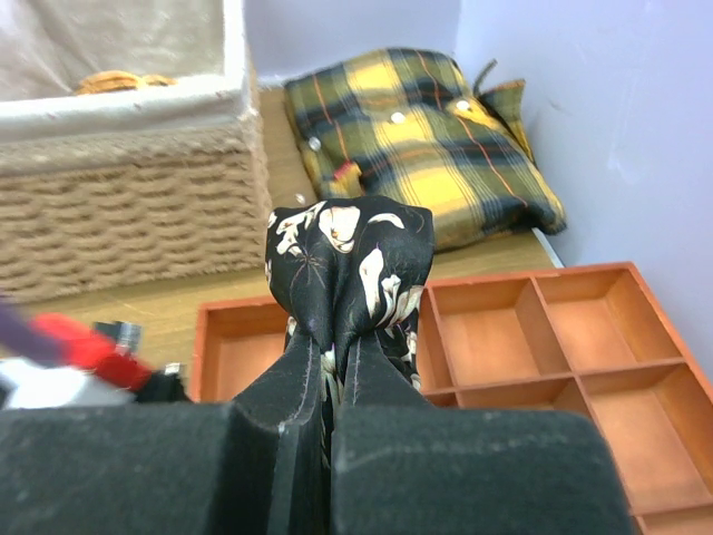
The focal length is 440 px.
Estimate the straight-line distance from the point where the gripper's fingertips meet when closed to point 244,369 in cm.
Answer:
21.4

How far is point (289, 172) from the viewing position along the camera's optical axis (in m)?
0.487

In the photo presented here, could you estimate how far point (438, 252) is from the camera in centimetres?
41.9

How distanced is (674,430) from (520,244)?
19.5 cm

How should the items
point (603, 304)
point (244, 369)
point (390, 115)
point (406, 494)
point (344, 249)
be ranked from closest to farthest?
point (406, 494)
point (344, 249)
point (244, 369)
point (603, 304)
point (390, 115)

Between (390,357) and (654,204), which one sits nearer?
(390,357)

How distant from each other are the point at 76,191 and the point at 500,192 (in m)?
0.336

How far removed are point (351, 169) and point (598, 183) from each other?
23.0 cm

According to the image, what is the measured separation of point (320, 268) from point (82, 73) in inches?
23.27

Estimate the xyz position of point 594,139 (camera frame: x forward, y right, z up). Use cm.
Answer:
(39.5, 21.4, 11.8)

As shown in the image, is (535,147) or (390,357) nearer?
(390,357)

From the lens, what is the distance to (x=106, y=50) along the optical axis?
1.757 feet

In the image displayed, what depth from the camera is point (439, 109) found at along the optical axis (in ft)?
1.586

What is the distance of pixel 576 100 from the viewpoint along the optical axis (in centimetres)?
41.0

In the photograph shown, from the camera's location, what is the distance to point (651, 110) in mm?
331

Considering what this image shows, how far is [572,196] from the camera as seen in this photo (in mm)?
436

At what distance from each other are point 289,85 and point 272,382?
1.775 feet

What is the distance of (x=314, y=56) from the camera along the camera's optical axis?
0.616 m

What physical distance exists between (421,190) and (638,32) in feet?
0.665

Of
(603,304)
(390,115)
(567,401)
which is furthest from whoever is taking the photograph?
(390,115)

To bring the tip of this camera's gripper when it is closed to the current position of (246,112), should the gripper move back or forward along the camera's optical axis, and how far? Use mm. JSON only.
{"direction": "forward", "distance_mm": 130}

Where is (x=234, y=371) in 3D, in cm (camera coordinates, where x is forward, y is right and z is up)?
(33.6, -9.6, -7.8)

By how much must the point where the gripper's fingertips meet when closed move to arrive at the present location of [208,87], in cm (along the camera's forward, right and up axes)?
(11.1, -8.4, 12.9)

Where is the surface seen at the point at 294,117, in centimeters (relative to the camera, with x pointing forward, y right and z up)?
(52.3, -7.8, 18.2)

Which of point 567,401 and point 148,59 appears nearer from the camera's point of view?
point 567,401

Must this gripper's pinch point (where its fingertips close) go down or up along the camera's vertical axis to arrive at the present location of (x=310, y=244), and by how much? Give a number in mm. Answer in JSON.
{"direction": "up", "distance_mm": 27}

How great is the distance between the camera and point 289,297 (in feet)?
0.407
